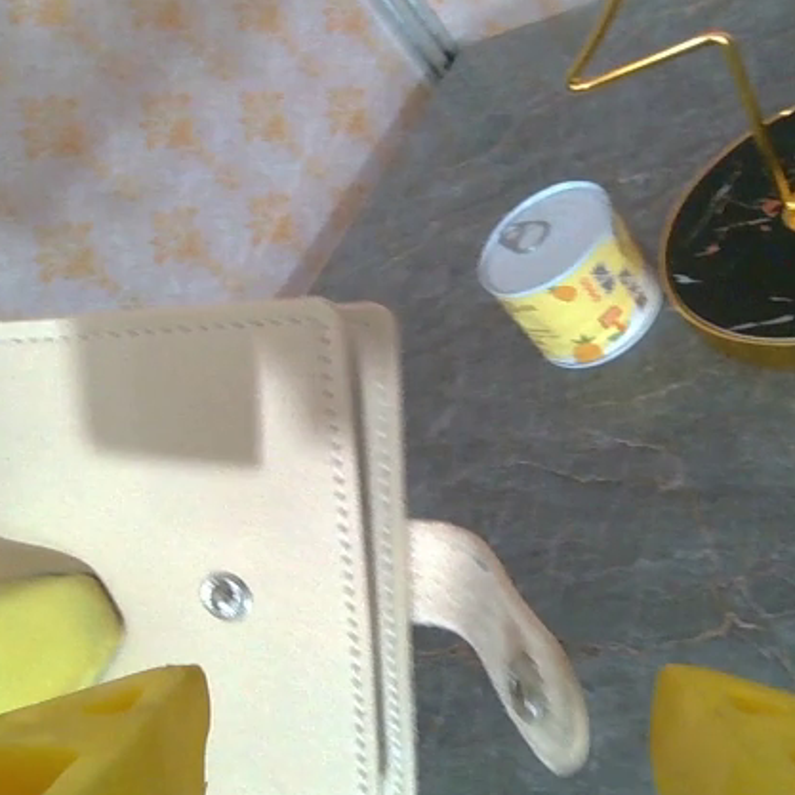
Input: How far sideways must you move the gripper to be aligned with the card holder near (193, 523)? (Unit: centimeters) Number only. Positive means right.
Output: -4.3
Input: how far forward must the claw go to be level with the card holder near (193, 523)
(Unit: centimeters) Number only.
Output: 4.3
